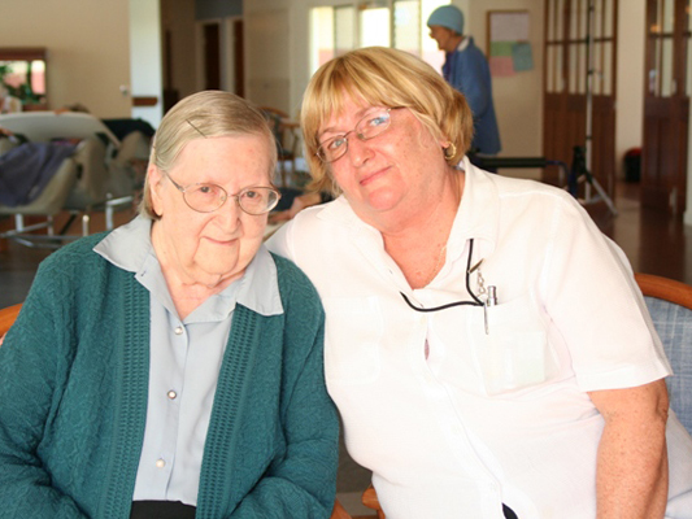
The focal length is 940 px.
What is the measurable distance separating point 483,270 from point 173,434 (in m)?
0.58

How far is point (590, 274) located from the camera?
1.52 meters

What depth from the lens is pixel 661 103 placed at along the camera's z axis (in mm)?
9449

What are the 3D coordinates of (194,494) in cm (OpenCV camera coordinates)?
(-24, 38, 151)

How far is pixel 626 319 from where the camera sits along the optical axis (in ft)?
4.92

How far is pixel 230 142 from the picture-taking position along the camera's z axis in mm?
1512

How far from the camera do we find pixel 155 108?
43.8ft

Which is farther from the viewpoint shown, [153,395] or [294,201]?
[294,201]

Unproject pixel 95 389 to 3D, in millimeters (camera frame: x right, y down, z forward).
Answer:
(-396, 206, 1476)

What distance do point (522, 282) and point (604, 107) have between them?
9428 millimetres

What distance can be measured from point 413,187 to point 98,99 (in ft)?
35.2

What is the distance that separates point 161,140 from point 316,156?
12.7 inches

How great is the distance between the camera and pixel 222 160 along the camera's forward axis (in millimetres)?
1512

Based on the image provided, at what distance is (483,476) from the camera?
1564 millimetres

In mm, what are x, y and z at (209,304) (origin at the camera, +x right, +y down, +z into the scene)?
(-228, 75, 1569)

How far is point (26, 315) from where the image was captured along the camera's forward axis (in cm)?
146

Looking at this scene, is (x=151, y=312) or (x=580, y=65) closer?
(x=151, y=312)

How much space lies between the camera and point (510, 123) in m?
12.2

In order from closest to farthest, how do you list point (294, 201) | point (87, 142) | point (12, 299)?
point (294, 201)
point (12, 299)
point (87, 142)

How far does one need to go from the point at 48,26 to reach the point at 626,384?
11.4m

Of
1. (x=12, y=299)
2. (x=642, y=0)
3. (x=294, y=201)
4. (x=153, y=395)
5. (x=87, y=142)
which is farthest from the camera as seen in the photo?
(x=642, y=0)

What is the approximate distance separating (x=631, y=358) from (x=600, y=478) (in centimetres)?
21
